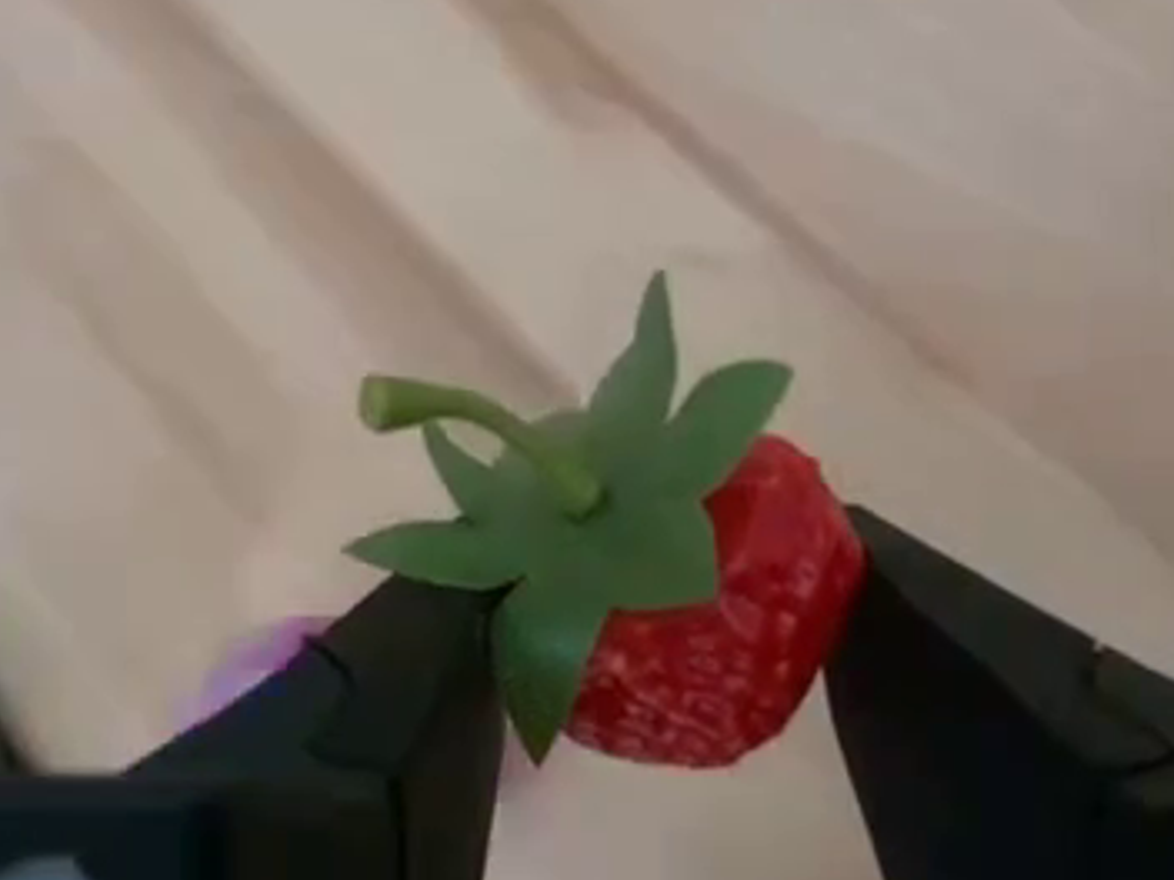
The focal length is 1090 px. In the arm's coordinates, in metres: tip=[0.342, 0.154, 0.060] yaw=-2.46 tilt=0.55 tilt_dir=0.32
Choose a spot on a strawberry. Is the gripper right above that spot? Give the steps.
Strawberry: pixel (655, 535)
Going straight down, the gripper lands at: (848, 424)
Error right in the image ≈ 0.009 m, after correcting for the viewing angle (in raw pixels, the point is left of the landing spot)
Error up in the image ≈ 0.009 m, after correcting for the viewing angle (in raw pixels, the point is below the landing spot)
Image right, in the arm's axes = (cos(yaw), sin(yaw)) = (cos(-2.46), sin(-2.46)) = (-0.777, -0.630)
Image up, in the arm's axes = (-sin(yaw), cos(yaw)) = (0.630, -0.777)
Move = error right × image right + error up × image up = 0.009 × (-0.777, -0.630) + 0.009 × (0.630, -0.777) = (-0.001, -0.013) m
Target = tip + move = (0.342, 0.154) + (-0.001, -0.013) = (0.341, 0.141) m
Distance to move = √((-0.001)² + (-0.013)²) = 0.013 m
Lined up (within 0.02 m)? 0.013 < 0.02, so yes
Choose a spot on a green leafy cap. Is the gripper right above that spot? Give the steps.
Green leafy cap: pixel (578, 531)
Going straight down, the gripper lands at: (848, 424)
Error right in the image ≈ 0.003 m
Error up in the image ≈ 0.010 m, after correcting for the viewing angle (in raw pixels, the point is below the landing spot)
Image right, in the arm's axes = (cos(yaw), sin(yaw)) = (cos(-2.46), sin(-2.46)) = (-0.777, -0.630)
Image up, in the arm's axes = (-sin(yaw), cos(yaw)) = (0.630, -0.777)
Move = error right × image right + error up × image up = 0.003 × (-0.777, -0.630) + 0.010 × (0.630, -0.777) = (0.004, -0.010) m
Target = tip + move = (0.342, 0.154) + (0.004, -0.010) = (0.346, 0.144) m
Distance to move = √(0.004² + (-0.010)²) = 0.011 m
Lined up (within 0.02 m)? 0.011 < 0.02, so yes
